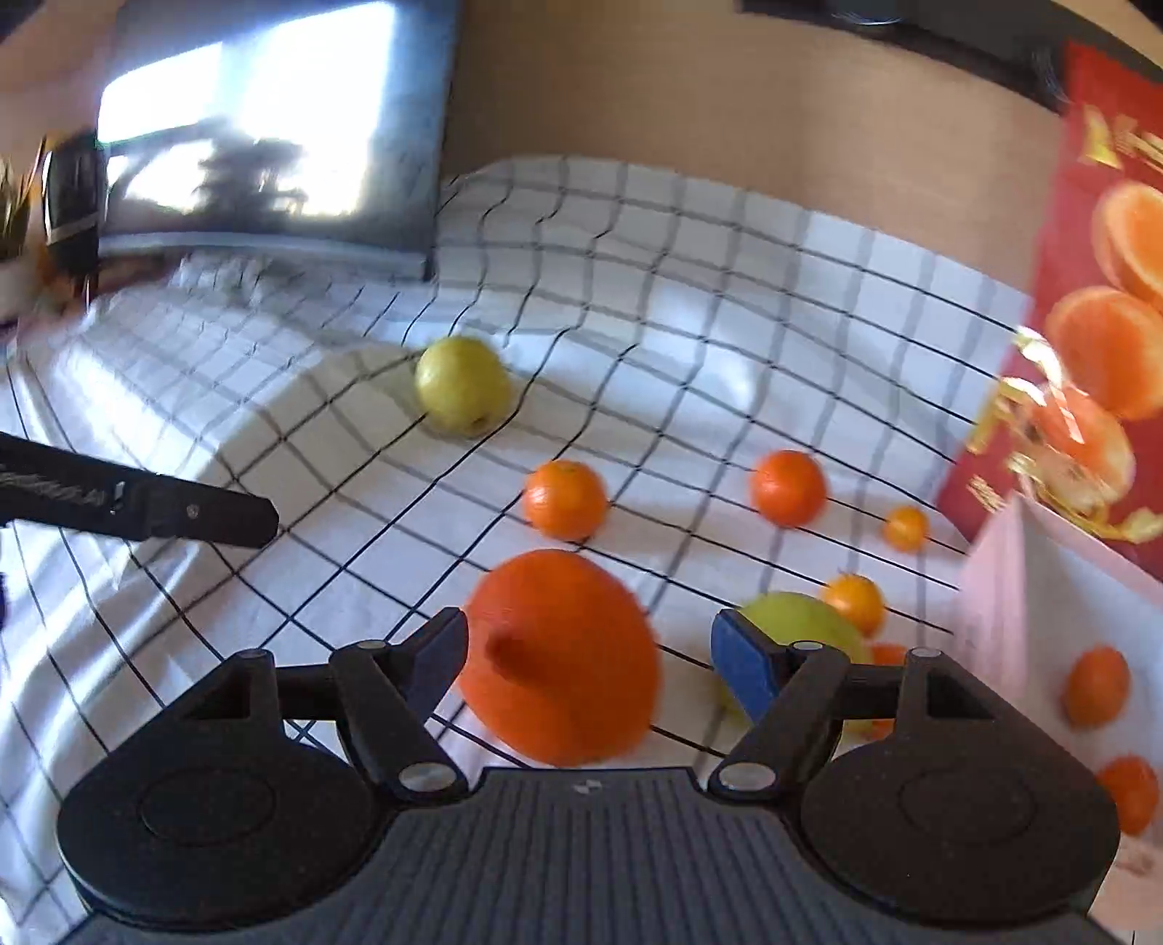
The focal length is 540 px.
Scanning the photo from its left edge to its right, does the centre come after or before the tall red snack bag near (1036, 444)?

before

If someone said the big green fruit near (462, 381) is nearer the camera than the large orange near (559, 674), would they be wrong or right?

wrong

